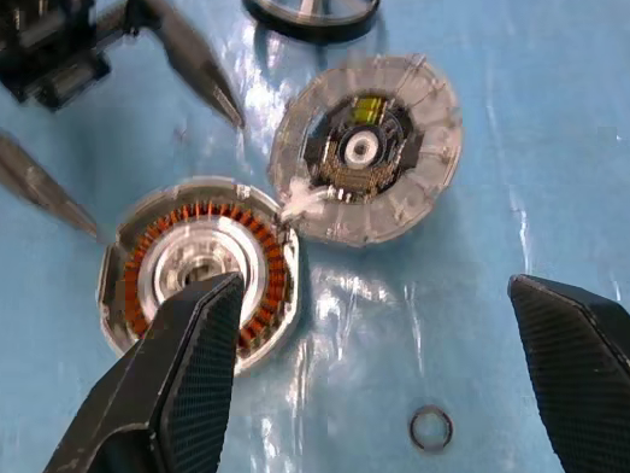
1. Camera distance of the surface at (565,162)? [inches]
10.4 inches
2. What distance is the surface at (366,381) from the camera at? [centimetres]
23.0 centimetres
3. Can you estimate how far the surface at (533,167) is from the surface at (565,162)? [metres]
0.019 metres
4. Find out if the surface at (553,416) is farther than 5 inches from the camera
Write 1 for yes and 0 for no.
0
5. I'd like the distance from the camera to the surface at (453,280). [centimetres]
24.5 centimetres
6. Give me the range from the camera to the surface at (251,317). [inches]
8.3 inches
